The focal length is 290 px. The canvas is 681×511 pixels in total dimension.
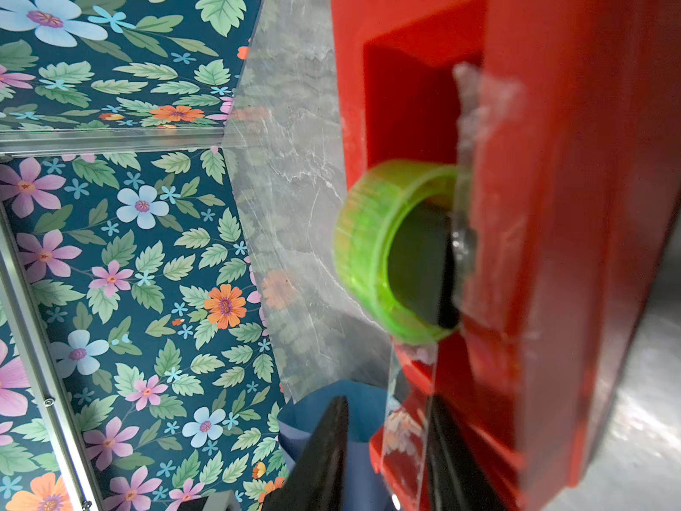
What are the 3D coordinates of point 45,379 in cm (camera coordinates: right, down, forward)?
(-53.8, 21.3, 63.3)

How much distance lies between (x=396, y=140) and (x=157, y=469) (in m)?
0.930

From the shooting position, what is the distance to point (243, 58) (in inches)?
17.02

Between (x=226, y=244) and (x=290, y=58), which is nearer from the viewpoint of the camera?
(x=290, y=58)

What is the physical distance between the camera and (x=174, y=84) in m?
0.490

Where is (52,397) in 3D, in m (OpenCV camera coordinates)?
(-0.529, 0.247, 0.637)

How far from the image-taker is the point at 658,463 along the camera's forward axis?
3.09 inches

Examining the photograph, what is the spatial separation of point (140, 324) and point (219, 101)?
0.487 m

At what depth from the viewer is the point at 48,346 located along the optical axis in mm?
659

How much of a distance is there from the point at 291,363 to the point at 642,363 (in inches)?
21.58

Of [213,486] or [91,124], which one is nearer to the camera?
[91,124]

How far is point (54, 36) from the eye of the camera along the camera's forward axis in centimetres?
36.6

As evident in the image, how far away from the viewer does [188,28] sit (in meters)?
0.367

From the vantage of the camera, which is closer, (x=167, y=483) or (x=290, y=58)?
(x=290, y=58)

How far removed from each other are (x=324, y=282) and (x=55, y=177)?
652 mm

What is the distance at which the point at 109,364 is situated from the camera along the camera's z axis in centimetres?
69.9

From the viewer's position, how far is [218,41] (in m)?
0.391
